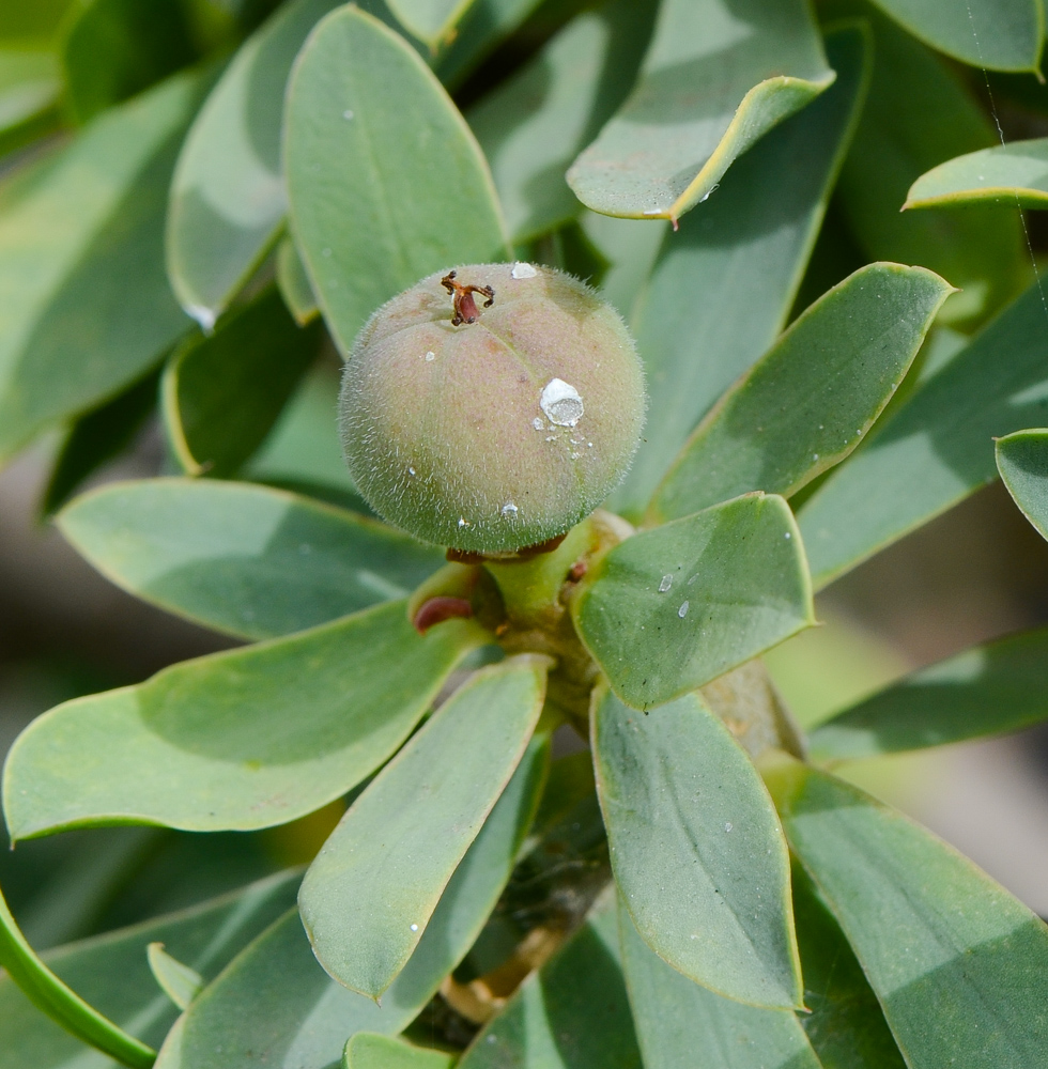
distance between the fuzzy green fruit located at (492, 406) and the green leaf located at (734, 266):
2 centimetres
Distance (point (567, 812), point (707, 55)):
3 centimetres
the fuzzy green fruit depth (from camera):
5 centimetres
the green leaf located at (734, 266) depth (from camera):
7 centimetres
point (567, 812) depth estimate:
7 centimetres
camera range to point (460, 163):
6 centimetres
